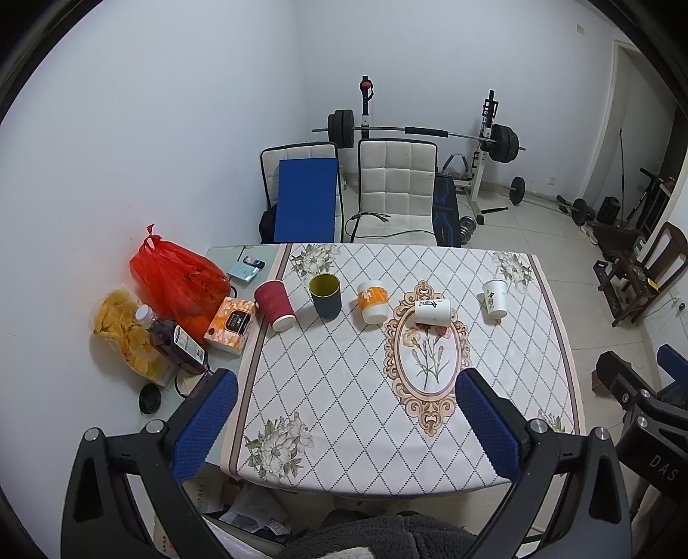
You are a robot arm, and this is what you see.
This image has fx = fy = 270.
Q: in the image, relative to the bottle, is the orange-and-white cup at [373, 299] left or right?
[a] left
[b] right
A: [b] right
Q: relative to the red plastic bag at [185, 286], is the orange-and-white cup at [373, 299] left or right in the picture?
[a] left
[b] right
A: [b] right
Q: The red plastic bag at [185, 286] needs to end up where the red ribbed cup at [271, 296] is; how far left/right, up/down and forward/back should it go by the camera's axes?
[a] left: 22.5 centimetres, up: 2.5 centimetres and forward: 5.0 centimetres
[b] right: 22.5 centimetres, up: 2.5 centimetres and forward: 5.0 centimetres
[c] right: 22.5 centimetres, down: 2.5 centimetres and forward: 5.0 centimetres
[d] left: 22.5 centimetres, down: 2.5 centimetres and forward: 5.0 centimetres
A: [c] right: 22.5 centimetres, down: 2.5 centimetres and forward: 5.0 centimetres
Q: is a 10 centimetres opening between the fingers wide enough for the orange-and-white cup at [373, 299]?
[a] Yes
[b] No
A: [a] Yes
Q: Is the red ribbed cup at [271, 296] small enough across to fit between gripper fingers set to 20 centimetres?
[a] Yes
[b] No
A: [a] Yes
